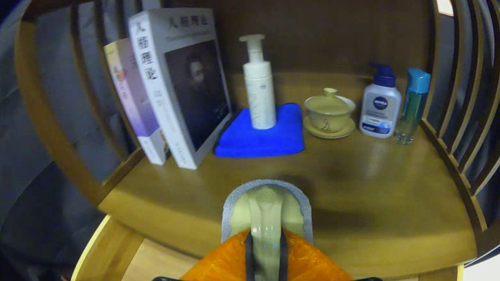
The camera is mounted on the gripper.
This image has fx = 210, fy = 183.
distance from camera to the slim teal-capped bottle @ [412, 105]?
251 mm
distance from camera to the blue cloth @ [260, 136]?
317 mm
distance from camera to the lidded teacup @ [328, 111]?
290 mm
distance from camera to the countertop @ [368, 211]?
207 mm
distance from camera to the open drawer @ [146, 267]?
251 mm
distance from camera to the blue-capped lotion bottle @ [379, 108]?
285 mm
